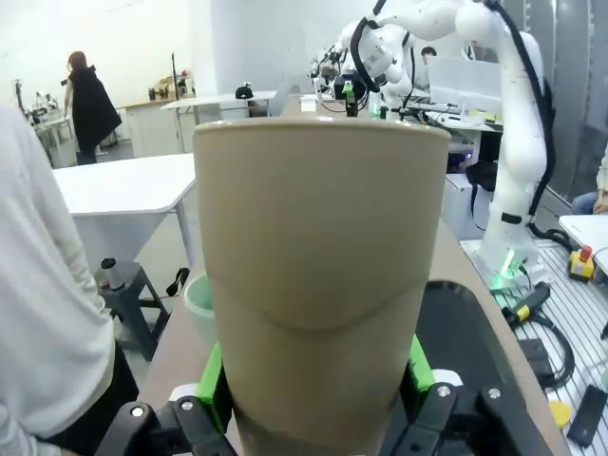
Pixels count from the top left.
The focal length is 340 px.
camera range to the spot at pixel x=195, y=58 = 337.0 cm
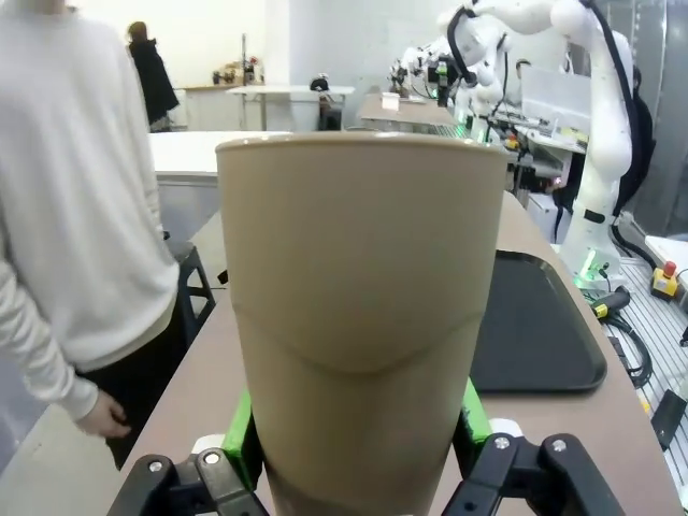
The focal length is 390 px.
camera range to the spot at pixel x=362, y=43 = 481.6 cm
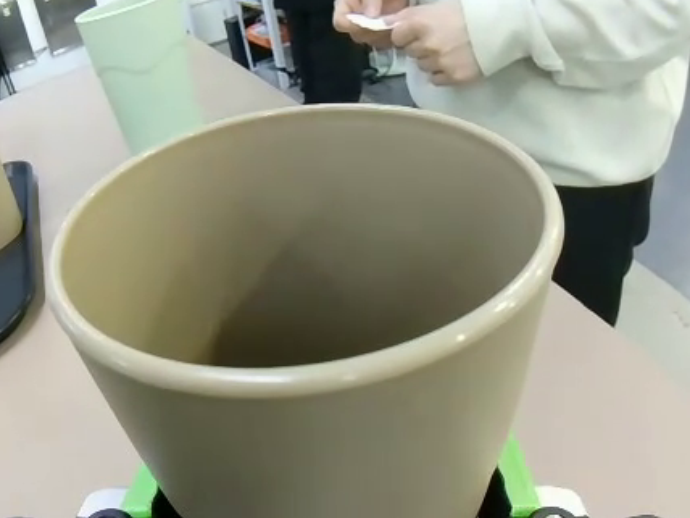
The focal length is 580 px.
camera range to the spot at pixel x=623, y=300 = 158.4 cm
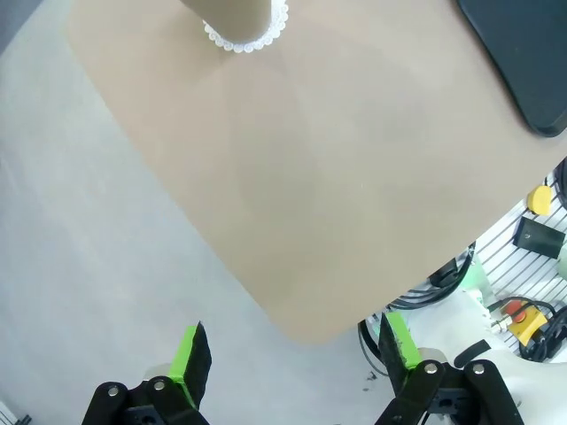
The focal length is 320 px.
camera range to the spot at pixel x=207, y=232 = 38.1 cm
